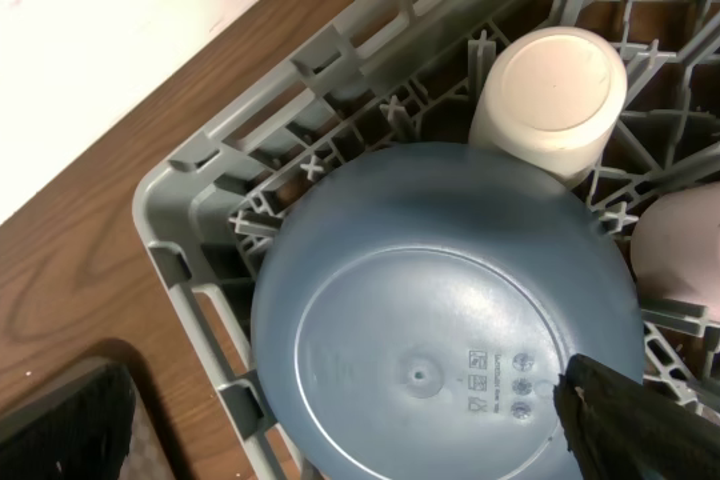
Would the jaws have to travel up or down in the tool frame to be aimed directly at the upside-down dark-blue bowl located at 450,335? down
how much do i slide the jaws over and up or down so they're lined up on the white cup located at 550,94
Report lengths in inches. 3.5 in to the right and 2.0 in up
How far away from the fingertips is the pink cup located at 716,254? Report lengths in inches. 6.7 in
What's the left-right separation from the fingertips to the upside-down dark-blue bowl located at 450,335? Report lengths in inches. 1.8 in to the right
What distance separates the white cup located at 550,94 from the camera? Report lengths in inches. 7.2 in
